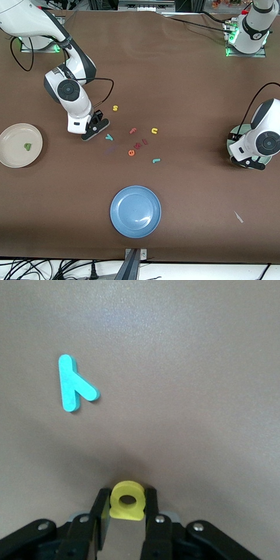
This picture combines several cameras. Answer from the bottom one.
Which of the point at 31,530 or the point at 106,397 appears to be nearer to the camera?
the point at 31,530

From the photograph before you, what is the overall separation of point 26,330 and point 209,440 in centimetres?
13.9

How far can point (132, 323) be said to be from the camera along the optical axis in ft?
0.468

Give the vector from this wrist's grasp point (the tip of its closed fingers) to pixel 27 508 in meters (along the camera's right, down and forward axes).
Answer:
(-0.074, 0.004, 0.000)

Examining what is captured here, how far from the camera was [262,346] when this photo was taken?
141 millimetres

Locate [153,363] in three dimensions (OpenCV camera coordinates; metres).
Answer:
(0.009, -0.036, 0.146)

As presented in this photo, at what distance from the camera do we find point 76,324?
0.144 m

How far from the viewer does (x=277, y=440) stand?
14.9 cm

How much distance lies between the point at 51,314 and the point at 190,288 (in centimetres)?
8.9

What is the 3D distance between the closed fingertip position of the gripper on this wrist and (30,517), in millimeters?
73

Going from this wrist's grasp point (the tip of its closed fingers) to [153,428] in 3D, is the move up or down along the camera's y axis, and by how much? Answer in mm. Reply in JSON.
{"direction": "up", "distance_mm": 54}

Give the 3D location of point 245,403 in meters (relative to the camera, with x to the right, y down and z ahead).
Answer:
(0.069, -0.011, 0.146)

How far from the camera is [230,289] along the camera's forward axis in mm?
137

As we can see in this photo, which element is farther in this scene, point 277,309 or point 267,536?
point 267,536

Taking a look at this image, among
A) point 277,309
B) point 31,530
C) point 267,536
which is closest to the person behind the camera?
point 31,530

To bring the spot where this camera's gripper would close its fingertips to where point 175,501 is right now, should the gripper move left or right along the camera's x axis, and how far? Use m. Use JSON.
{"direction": "right", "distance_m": 0.033}

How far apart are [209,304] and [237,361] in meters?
0.039

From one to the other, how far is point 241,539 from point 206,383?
11.5 centimetres

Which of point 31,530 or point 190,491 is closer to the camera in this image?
point 31,530

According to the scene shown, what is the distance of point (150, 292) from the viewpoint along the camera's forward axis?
0.457ft

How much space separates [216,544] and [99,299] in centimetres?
14.9

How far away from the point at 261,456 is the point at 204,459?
0.039 m

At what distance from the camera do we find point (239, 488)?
6.08 inches

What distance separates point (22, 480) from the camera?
6.34 inches

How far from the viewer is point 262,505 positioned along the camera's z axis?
15.5 cm

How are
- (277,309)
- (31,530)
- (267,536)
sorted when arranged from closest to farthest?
(31,530) < (277,309) < (267,536)

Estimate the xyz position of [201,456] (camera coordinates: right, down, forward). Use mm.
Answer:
(41, 25, 152)
